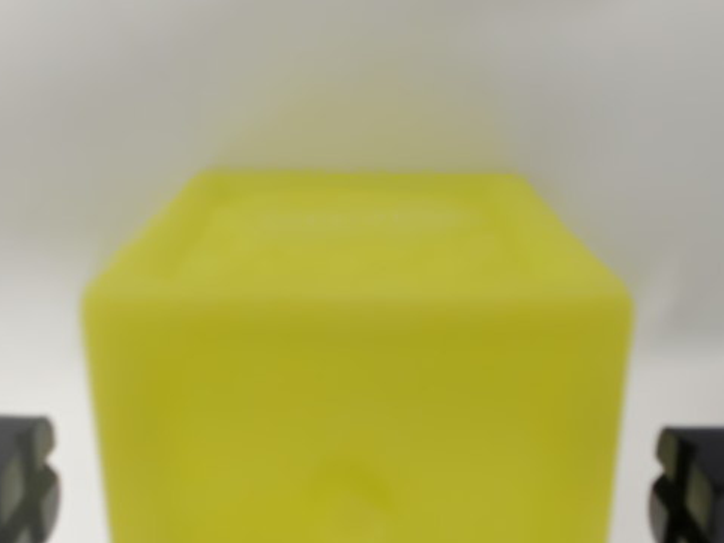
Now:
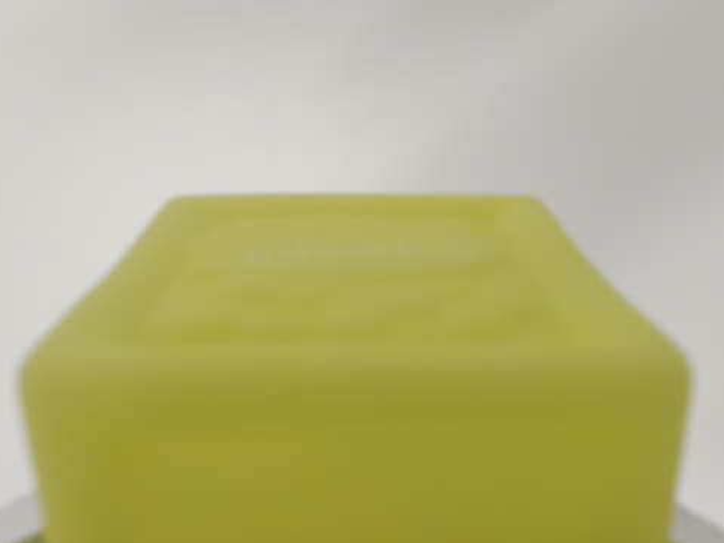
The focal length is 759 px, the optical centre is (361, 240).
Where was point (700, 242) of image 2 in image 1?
out of view
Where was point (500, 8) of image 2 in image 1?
out of view
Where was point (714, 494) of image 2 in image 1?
out of view
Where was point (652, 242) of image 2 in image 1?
out of view
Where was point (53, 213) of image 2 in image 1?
out of view
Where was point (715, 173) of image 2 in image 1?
out of view
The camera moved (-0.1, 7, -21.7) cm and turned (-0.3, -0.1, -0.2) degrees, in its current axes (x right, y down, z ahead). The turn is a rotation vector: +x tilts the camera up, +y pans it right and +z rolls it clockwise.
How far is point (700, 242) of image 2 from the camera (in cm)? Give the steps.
Same point in image 1: out of view, so can't triangulate
Depth by eye ~ 36.5 cm
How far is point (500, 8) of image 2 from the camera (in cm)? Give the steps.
Same point in image 1: out of view, so can't triangulate
Depth by eye ~ 33.2 cm
